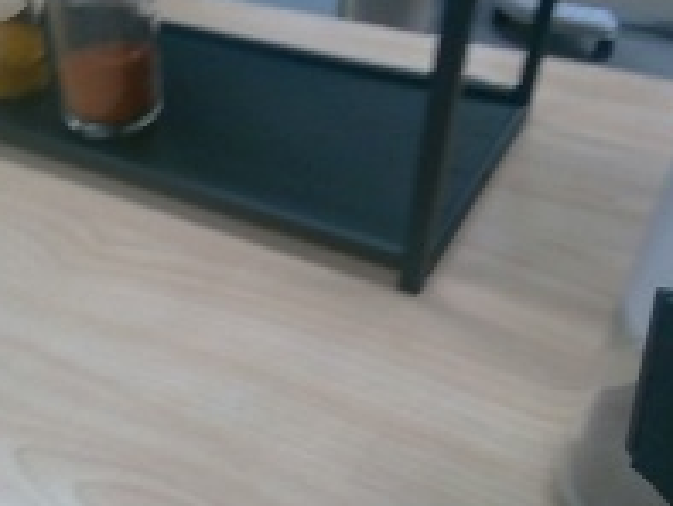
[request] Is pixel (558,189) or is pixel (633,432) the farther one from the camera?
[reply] Pixel (558,189)
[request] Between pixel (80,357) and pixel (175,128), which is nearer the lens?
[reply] Pixel (80,357)
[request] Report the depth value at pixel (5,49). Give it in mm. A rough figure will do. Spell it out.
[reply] Four hundred thirty-two millimetres
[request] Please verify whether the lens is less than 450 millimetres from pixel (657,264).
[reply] Yes
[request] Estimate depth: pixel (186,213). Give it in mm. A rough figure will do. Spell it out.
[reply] Three hundred seventy-six millimetres
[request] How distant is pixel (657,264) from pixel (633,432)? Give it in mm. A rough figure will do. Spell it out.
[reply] Ninety-four millimetres
